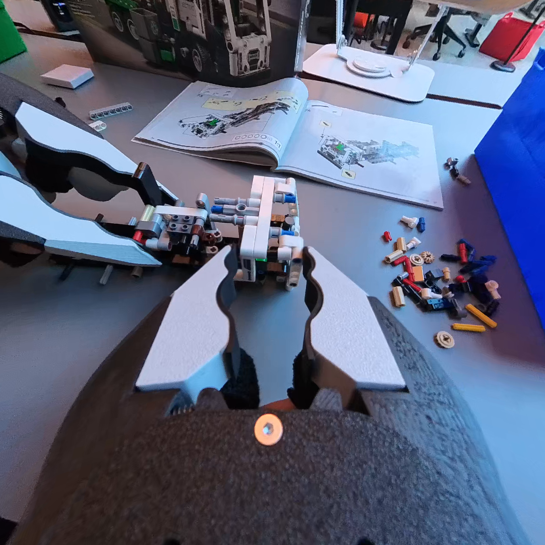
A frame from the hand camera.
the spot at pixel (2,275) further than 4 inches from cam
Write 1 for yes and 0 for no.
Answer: 1
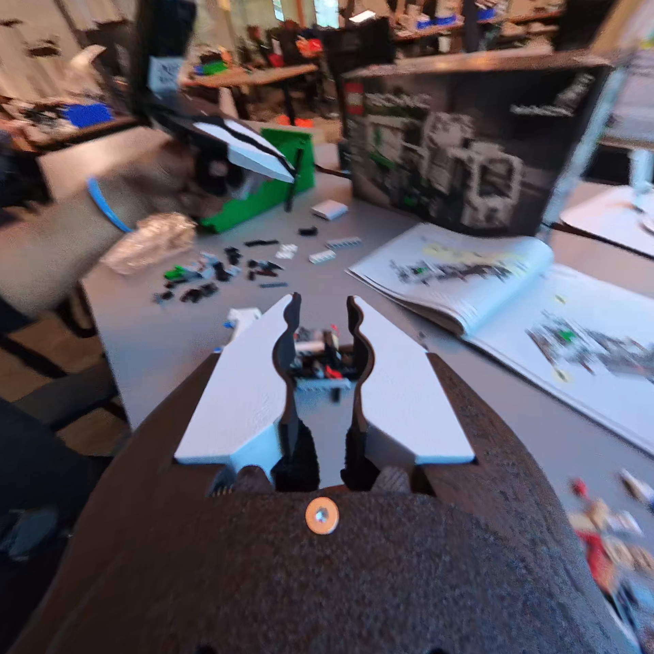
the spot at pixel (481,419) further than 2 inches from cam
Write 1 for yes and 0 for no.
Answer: 1
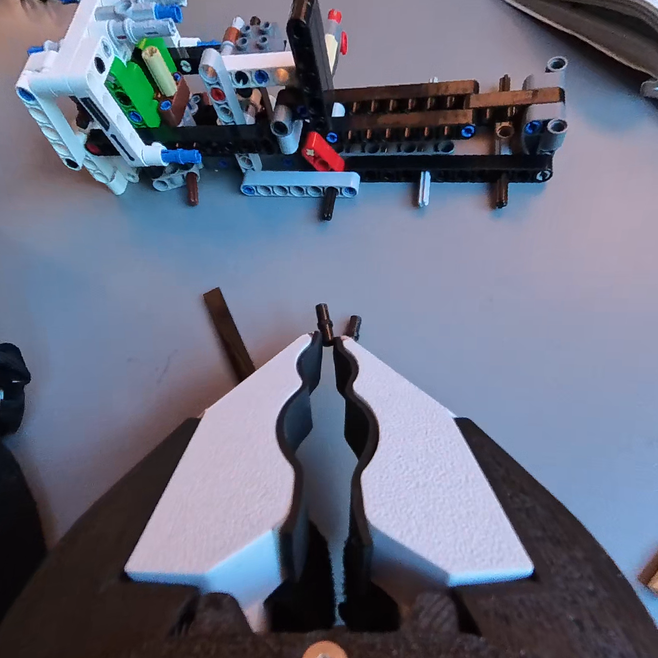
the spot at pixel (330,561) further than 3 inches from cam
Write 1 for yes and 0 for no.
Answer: 1
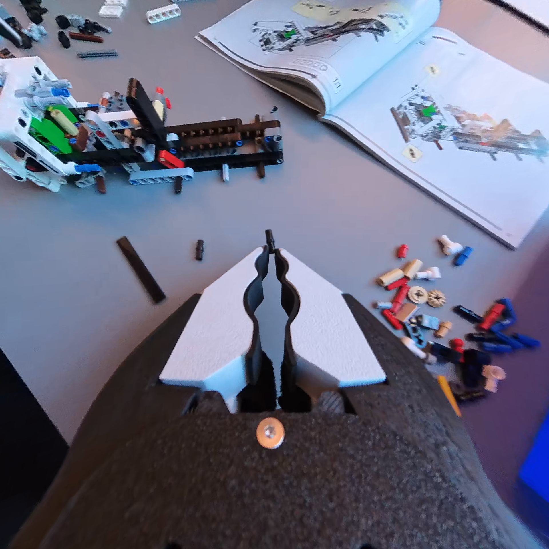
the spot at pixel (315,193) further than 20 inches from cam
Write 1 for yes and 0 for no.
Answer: 0
